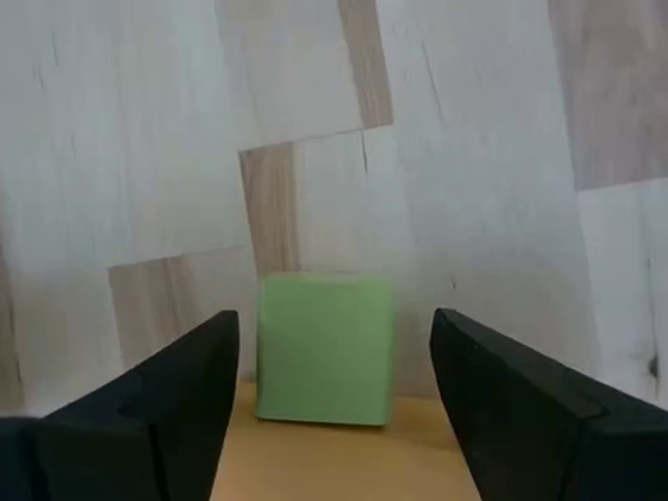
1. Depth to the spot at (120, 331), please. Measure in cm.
12.1
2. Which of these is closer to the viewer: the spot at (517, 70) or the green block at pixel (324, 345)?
green block at pixel (324, 345)
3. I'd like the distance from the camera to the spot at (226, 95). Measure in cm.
11.9
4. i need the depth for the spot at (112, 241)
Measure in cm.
12.0
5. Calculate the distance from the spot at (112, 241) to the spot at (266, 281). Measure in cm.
5.6
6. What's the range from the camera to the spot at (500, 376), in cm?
7.9
